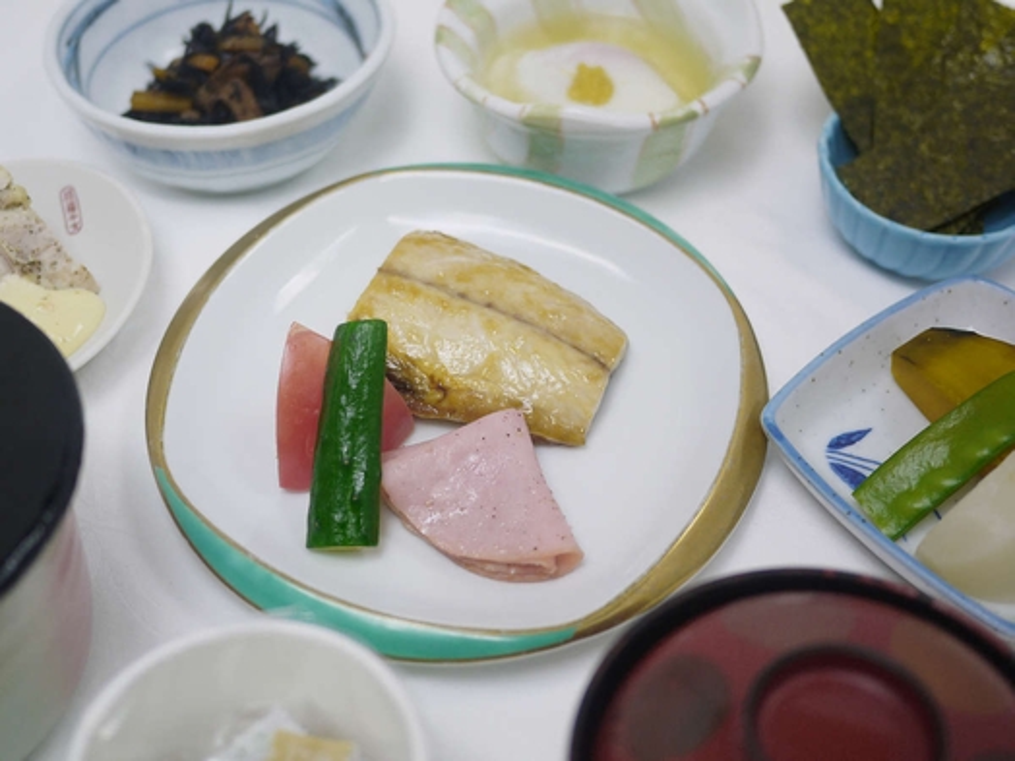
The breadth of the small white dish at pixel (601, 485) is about 0.189 m.
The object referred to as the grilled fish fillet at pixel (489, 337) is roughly 0.082 m long.
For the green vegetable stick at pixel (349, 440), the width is 0.018 m.
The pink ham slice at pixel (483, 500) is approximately 0.061 m in width.
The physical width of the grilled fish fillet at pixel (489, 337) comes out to 0.054 m.
